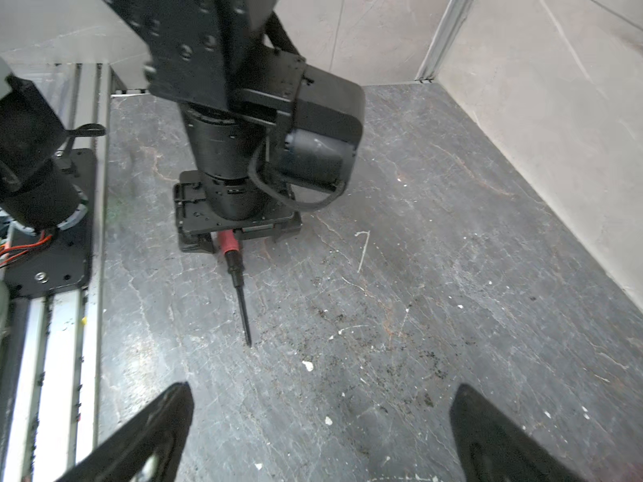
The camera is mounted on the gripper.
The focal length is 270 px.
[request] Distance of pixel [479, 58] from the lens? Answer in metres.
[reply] It's roughly 0.611 metres from the lens.
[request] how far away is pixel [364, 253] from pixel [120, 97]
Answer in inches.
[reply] Around 18.6 inches, point to point.
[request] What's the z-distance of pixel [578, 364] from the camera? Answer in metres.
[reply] 0.348 metres from the camera.
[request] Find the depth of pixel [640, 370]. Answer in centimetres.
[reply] I'd say 36.0 centimetres.
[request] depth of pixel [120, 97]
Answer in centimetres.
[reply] Around 45.4 centimetres.
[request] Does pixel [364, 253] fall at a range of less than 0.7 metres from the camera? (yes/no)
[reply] yes
